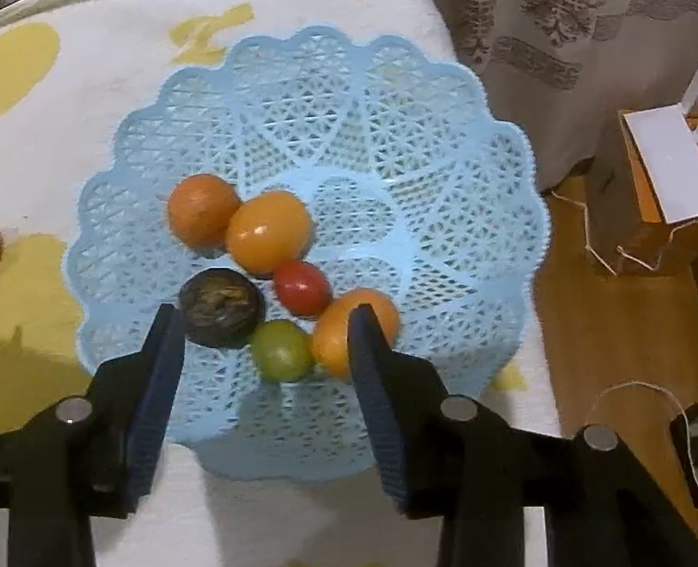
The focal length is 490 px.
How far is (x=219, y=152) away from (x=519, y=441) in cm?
22.9

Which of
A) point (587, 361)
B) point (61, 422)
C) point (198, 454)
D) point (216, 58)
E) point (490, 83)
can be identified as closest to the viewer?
point (61, 422)

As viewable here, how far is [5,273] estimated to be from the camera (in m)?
0.27

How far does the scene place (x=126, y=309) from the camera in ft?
0.71

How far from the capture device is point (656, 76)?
71.1cm

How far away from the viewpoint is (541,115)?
2.105 feet

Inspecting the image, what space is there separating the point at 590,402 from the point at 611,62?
607mm

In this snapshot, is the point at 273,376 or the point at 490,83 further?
the point at 490,83

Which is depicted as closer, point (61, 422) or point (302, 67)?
point (61, 422)

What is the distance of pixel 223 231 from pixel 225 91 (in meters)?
0.08

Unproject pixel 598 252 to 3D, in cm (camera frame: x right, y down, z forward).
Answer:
(52.2, -4.3, 91.9)

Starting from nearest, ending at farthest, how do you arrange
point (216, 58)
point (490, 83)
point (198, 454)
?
point (198, 454) < point (216, 58) < point (490, 83)

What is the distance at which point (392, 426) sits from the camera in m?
0.09

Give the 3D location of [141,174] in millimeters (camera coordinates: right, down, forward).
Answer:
(-109, -56, 234)

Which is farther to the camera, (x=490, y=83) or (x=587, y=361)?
(x=587, y=361)

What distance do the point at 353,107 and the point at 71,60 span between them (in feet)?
0.87

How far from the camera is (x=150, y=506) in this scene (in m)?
0.22

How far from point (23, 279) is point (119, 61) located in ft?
0.60

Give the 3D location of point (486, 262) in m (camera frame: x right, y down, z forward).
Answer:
(0.061, -0.008, 0.210)

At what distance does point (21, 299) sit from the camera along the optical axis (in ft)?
0.87

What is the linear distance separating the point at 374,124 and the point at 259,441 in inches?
6.66

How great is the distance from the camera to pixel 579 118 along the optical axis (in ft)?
2.55

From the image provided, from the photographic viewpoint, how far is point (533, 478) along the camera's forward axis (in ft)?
0.25
